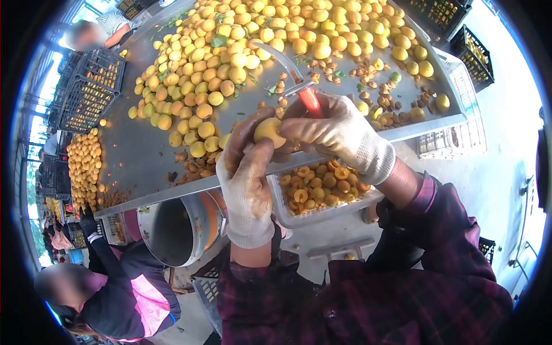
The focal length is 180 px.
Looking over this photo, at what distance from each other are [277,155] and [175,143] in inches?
13.16

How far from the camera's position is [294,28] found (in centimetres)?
37.9

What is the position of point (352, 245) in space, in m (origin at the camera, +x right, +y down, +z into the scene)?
(0.327, 0.354, 0.718)

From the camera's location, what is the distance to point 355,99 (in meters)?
0.369

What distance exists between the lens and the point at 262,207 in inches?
7.39

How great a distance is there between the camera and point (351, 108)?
0.608 feet

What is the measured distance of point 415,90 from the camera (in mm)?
345

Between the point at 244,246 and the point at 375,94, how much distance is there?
44.2 centimetres

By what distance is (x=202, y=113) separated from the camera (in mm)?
395

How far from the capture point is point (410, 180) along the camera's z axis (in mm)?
181

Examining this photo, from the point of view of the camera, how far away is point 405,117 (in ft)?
1.081

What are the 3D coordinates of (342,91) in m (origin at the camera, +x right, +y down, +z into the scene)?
(0.148, -0.191, 0.381)

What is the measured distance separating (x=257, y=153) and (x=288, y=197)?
49.5 centimetres

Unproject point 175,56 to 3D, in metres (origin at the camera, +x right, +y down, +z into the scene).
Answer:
(-0.356, -0.379, 0.419)

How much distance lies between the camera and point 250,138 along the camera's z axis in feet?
0.697

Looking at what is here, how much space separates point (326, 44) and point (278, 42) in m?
0.126

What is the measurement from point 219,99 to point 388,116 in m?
0.419

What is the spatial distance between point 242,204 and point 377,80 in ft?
1.452
